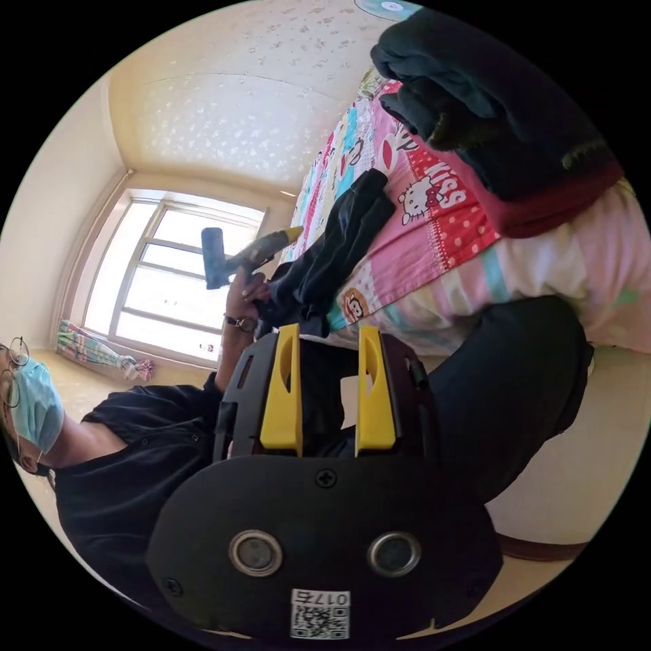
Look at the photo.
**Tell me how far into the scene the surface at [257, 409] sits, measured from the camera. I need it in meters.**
It's 0.069m away.

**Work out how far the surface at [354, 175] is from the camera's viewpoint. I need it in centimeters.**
Estimated at 47.2cm.

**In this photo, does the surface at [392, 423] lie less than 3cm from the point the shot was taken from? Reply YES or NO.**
NO

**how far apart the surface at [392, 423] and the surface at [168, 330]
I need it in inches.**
~86.9in

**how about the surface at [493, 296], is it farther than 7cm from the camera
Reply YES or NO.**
YES

